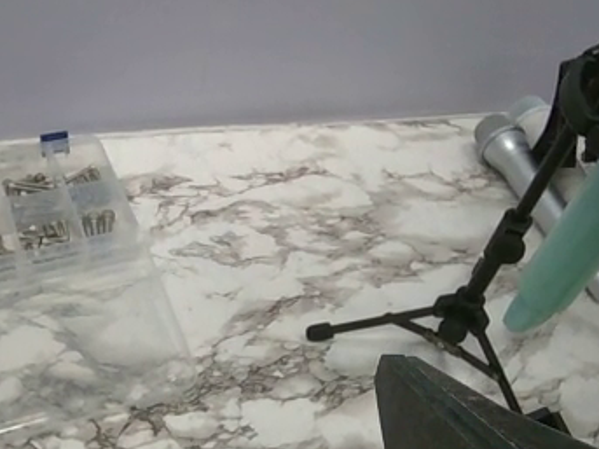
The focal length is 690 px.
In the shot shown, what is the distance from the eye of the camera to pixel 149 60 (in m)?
0.669

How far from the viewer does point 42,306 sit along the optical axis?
0.538 meters

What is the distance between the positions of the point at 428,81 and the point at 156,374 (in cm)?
47.1

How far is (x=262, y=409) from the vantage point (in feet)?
1.687

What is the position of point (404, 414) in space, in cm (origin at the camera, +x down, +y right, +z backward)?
(3.6, 2.0, -13.0)

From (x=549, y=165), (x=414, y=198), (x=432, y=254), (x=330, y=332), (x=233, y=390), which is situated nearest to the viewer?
(x=549, y=165)

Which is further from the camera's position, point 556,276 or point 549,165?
point 549,165

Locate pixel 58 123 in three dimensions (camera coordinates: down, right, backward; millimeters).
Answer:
(-104, -245, -684)

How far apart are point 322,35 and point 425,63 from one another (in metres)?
0.134

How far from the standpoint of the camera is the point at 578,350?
2.038 feet

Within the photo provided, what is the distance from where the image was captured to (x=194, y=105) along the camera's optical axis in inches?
28.55

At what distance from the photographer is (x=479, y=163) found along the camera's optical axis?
78.6 cm

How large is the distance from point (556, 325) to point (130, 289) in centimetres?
38.0

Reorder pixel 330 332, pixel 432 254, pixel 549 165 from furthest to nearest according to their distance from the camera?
1. pixel 432 254
2. pixel 330 332
3. pixel 549 165

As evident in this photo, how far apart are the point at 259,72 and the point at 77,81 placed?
18.5cm

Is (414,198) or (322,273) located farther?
(414,198)

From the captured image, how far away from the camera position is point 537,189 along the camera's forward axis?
461mm

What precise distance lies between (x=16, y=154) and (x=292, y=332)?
12.45 inches

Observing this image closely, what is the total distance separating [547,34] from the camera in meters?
0.812

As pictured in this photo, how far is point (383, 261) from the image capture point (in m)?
0.652

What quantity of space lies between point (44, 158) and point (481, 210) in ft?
1.439

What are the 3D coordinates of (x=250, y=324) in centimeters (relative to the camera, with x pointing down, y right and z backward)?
(8.4, -4.1, -56.9)

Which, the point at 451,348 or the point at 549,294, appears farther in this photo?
the point at 451,348
